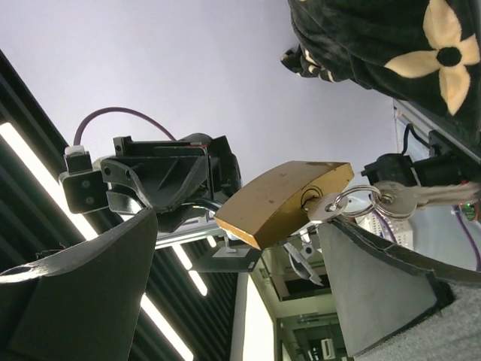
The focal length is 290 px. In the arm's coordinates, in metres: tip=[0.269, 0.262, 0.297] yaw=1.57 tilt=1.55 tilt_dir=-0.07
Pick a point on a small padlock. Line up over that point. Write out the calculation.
Small padlock: at (264, 212)
Where the gripper would land: (236, 214)
Gap right in the picture ≈ -0.008 m (measured in the arm's xy plane; from this camera angle, the point appears right of the landing spot)
Gap up in the picture ≈ 0.009 m
Picture right, in the arm's axes = (cos(yaw), sin(yaw)) = (cos(1.57), sin(1.57)) = (0.001, 1.000)
Picture up, in the arm's axes = (-sin(yaw), cos(yaw)) = (-1.000, 0.001)
Move = gap right × picture right + gap up × picture up = -0.008 × (0.001, 1.000) + 0.009 × (-1.000, 0.001) = (-0.009, -0.008) m
New position = tip + move = (0.269, 0.262) + (-0.009, -0.008) = (0.260, 0.254) m
Distance to move = √((-0.009)² + (-0.008)²) = 0.012 m
Lined up before the move (within 0.02 m)? 0.012 < 0.02, so yes
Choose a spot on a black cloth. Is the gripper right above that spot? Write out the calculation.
Black cloth: at (358, 40)
Where the gripper would land: (236, 214)
Gap right in the picture ≈ 0.100 m
Gap up in the picture ≈ -0.346 m (measured in the arm's xy plane; from this camera angle, the point appears above the landing spot)
Picture right, in the arm's axes = (cos(yaw), sin(yaw)) = (cos(1.57), sin(1.57)) = (0.001, 1.000)
Picture up, in the arm's axes = (-sin(yaw), cos(yaw)) = (-1.000, 0.001)
Move = gap right × picture right + gap up × picture up = 0.100 × (0.001, 1.000) + (-0.346) × (-1.000, 0.001) = (0.346, 0.100) m
New position = tip + move = (0.269, 0.262) + (0.346, 0.100) = (0.615, 0.362) m
Distance to move = √(0.346² + 0.100²) = 0.360 m
Lined up (within 0.02 m)? 0.360 ≥ 0.02, so no
